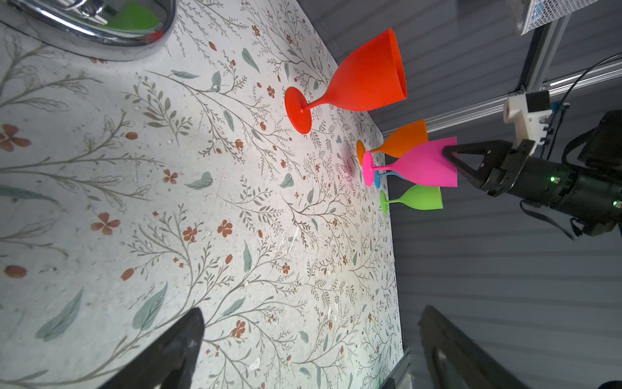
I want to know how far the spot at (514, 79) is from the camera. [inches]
25.7
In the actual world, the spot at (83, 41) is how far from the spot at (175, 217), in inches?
5.1
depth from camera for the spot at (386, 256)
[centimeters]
67.3
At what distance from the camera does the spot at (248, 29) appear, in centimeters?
30.1
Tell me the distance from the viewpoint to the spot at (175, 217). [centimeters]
18.8
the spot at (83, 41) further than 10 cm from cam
yes
